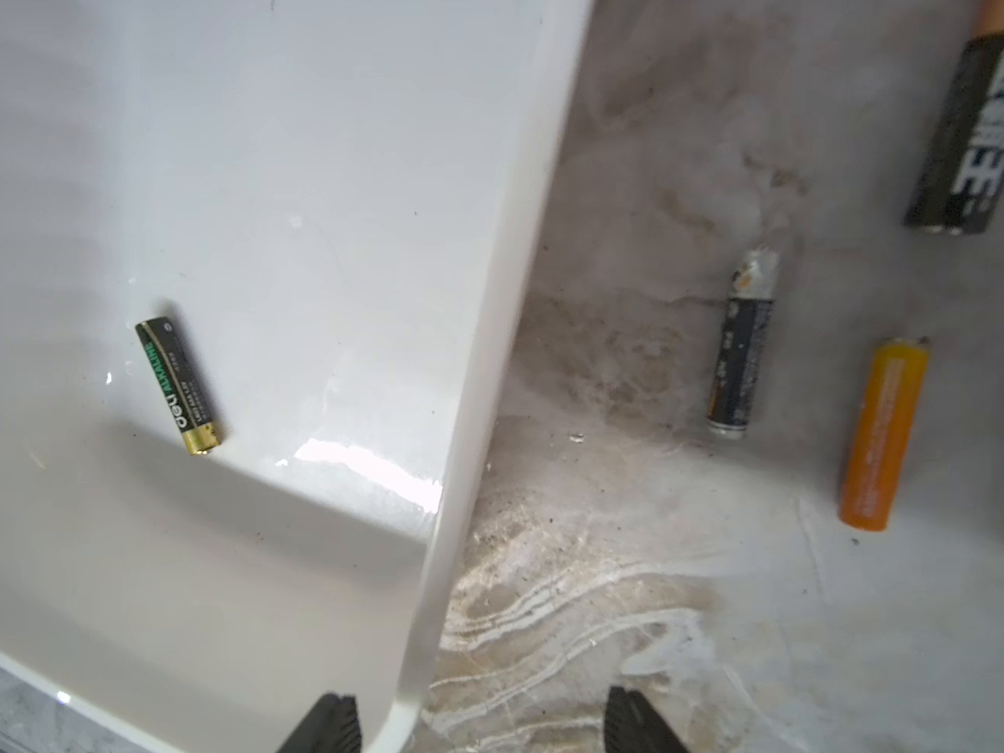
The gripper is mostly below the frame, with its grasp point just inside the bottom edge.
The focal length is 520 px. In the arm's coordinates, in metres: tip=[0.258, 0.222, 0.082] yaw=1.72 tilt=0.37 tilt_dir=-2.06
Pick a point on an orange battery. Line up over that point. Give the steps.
Orange battery: at (900, 362)
Going straight down, the gripper lands at: (552, 547)
Gap right in the image ≈ 0.077 m
Gap up in the image ≈ 0.057 m
Image right, in the arm's axes = (cos(yaw), sin(yaw)) = (cos(1.72), sin(1.72)) = (-0.149, 0.989)
Image up, in the arm's axes = (-sin(yaw), cos(yaw)) = (-0.989, -0.149)
Move = gap right · image right + gap up · image up = 0.077 · (-0.149, 0.989) + 0.057 · (-0.989, -0.149) = (-0.068, 0.068) m
Target = tip + move = (0.258, 0.222) + (-0.068, 0.068) = (0.190, 0.290) m
Distance to move = √((-0.068)² + 0.068²) = 0.096 m
Lined up before the move (within 0.02 m)? 0.096 ≥ 0.02, so no
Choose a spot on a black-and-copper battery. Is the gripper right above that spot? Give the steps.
Black-and-copper battery: at (966, 180)
Going straight down, the gripper lands at: (552, 547)
Gap right in the image ≈ 0.080 m
Gap up in the image ≈ 0.091 m
Image right, in the arm's axes = (cos(yaw), sin(yaw)) = (cos(1.72), sin(1.72)) = (-0.149, 0.989)
Image up, in the arm's axes = (-sin(yaw), cos(yaw)) = (-0.989, -0.149)
Move = gap right · image right + gap up · image up = 0.080 · (-0.149, 0.989) + 0.091 · (-0.989, -0.149) = (-0.102, 0.066) m
Target = tip + move = (0.258, 0.222) + (-0.102, 0.066) = (0.156, 0.288) m
Distance to move = √((-0.102)² + 0.066²) = 0.121 m
Lined up (within 0.02 m)? 0.121 ≥ 0.02, so no
